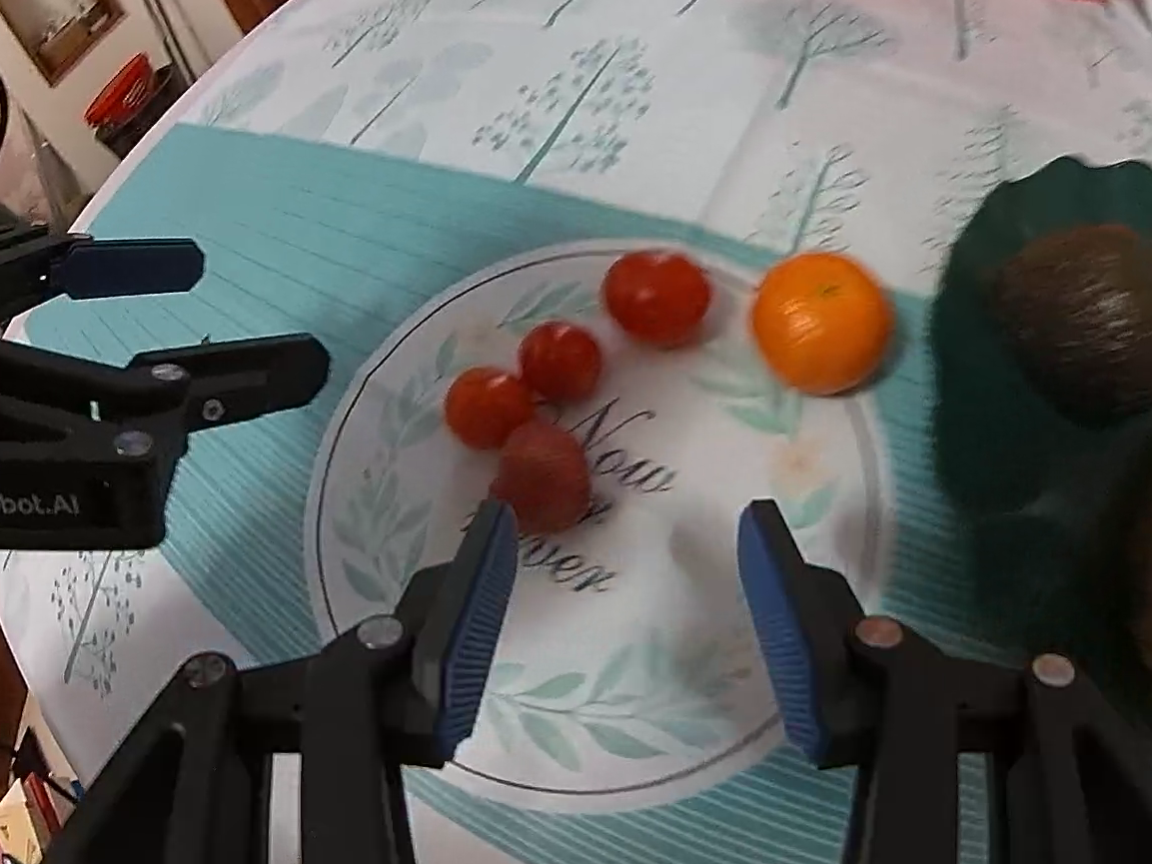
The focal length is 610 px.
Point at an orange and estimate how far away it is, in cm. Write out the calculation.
Pixel: (821, 315)
Opposite edges: (785, 260), (858, 384)
Apparent size = √((858 - 785)² + (384 - 260)²) = 144 px
Actual size ≈ 4.4 cm
Depth = focal length × actual size / apparent size = 610 × 4.4 / 144 = 18.6 cm
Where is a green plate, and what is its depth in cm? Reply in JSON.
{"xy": [1049, 495], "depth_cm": 15.4}
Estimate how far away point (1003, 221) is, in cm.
19.0
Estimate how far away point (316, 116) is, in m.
0.34
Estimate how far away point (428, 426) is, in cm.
21.2
